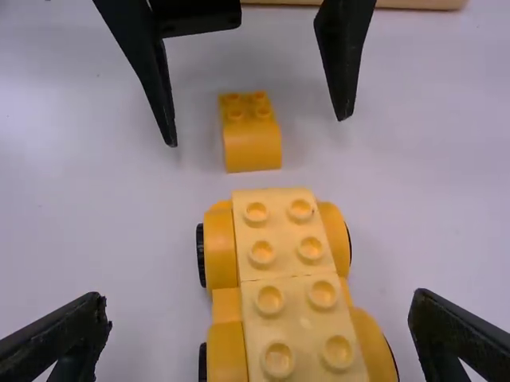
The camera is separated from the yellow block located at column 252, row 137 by 173 millimetres.
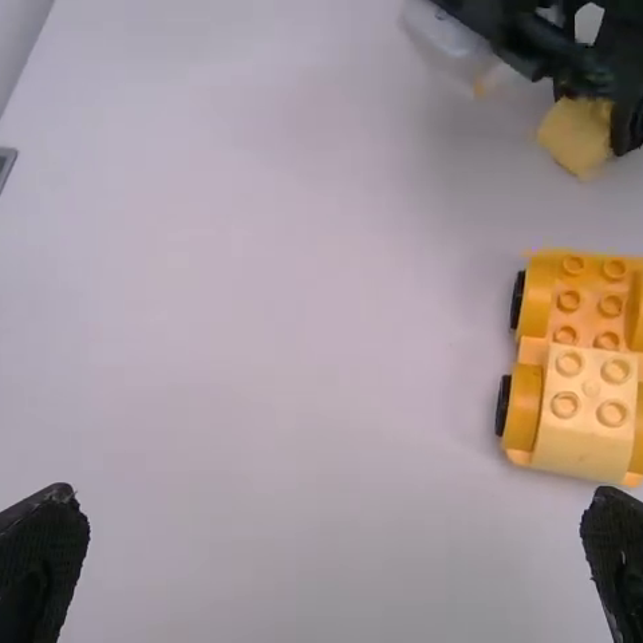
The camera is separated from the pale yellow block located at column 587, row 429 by 191 millimetres.
